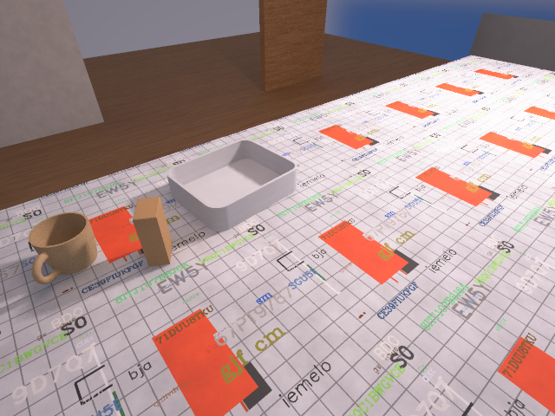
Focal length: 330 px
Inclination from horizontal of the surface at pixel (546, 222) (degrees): 0 degrees
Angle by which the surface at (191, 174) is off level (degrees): 90 degrees
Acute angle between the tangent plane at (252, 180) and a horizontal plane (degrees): 0 degrees
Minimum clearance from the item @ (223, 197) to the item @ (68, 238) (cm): 15 centimetres
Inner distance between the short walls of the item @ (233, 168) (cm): 19 centimetres
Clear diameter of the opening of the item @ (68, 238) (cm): 7 centimetres
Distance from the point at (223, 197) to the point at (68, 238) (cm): 26 centimetres
